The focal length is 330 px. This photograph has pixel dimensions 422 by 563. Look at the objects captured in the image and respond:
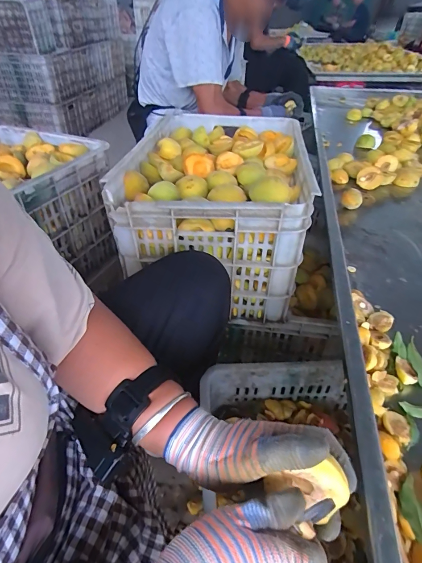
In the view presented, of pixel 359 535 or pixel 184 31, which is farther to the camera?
pixel 184 31

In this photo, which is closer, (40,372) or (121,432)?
(40,372)

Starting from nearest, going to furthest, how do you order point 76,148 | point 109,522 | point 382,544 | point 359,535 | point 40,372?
point 40,372 → point 382,544 → point 109,522 → point 359,535 → point 76,148

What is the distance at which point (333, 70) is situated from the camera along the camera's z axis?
7.094 ft

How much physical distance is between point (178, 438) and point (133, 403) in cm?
5.4

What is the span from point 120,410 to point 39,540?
0.11 m

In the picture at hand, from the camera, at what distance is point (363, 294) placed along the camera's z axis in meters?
0.58

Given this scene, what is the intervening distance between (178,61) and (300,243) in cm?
74.1

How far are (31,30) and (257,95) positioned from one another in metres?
1.35

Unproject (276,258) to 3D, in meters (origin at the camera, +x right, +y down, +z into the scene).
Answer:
(0.115, -0.040, 0.584)

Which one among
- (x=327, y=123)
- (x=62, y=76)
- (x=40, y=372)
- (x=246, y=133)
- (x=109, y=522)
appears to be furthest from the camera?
(x=62, y=76)

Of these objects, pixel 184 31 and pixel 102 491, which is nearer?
pixel 102 491

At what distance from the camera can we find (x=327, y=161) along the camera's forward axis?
0.96 m

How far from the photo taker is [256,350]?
2.617ft

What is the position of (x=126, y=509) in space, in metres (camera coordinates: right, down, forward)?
(-0.079, 0.214, 0.313)

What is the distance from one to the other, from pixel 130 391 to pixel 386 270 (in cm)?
54.0

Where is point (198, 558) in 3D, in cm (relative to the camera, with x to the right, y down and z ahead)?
(-0.8, 18.7, 22.5)

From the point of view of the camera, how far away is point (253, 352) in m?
0.80

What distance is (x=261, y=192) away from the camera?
22.96 inches

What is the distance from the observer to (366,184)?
36.09 inches

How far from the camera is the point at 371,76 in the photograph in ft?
6.94

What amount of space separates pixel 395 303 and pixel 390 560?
1.312ft

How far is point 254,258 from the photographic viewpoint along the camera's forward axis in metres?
0.59
